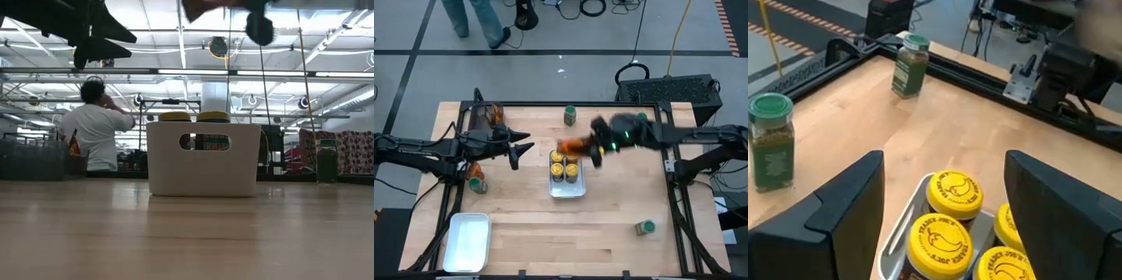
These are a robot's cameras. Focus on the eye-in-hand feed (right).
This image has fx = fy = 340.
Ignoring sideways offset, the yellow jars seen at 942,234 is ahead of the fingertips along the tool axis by 0.104 m.
